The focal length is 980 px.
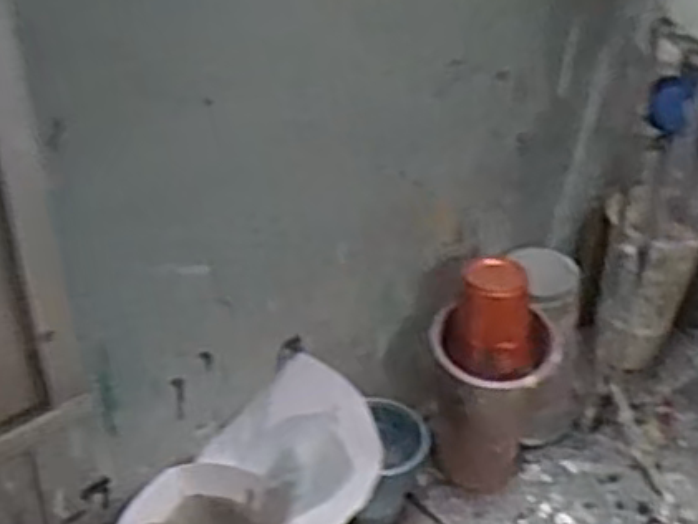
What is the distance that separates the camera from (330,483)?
0.69 meters

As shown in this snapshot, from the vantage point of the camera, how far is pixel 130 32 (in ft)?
1.50

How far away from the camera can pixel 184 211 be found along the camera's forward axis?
21.24 inches

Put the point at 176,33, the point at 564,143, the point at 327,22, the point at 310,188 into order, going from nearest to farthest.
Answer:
the point at 176,33 < the point at 327,22 < the point at 310,188 < the point at 564,143

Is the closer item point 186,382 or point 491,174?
point 186,382

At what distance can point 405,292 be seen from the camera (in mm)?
737

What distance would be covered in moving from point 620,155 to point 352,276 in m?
0.30

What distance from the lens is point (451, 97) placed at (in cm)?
64.4

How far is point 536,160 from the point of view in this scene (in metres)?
0.76

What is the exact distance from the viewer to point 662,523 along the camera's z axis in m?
0.77

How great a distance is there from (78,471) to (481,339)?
0.961ft

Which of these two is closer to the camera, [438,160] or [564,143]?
[438,160]

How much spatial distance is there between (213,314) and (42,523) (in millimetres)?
160

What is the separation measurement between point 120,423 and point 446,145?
0.28m

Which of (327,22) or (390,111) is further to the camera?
(390,111)

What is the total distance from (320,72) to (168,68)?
0.313 feet

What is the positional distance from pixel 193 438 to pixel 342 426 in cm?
11.4

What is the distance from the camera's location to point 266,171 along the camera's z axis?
559 mm

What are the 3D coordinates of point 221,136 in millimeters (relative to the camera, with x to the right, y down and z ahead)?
(-68, -66, 527)

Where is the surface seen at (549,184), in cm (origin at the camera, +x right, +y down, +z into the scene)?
(16.3, -6.2, 79.5)

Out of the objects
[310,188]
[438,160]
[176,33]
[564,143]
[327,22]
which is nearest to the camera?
[176,33]

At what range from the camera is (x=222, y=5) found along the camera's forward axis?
48.3 cm

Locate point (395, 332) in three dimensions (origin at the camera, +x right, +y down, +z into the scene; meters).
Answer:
(0.036, 0.054, 0.753)
